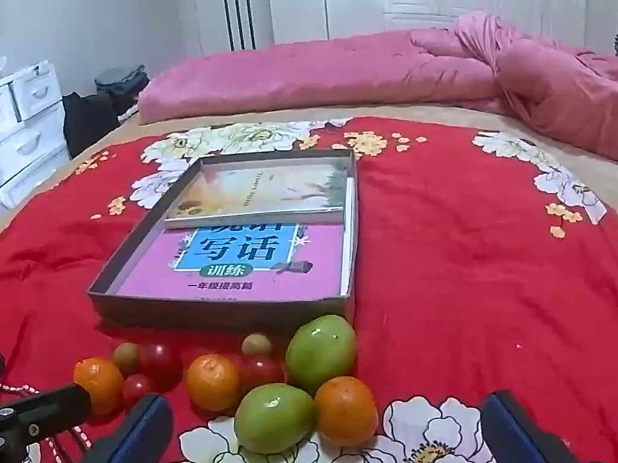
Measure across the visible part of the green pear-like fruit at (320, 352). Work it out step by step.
True span ≈ 5.0 cm
Endpoints: (287, 372), (354, 333)
Span in the image = √((354 − 287)² + (372 − 333)²) = 78 px
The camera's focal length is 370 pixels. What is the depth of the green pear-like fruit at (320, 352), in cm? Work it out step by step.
Depth = focal length × true span ÷ span in the image = 370 × 5.0 ÷ 78 = 23.7 cm
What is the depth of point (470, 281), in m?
0.300
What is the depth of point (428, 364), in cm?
24.0
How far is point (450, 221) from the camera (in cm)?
36.8
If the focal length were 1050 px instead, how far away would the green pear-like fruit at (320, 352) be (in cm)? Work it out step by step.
Depth = focal length × true span ÷ span in the image = 1050 × 5.0 ÷ 78 = 67.3 cm
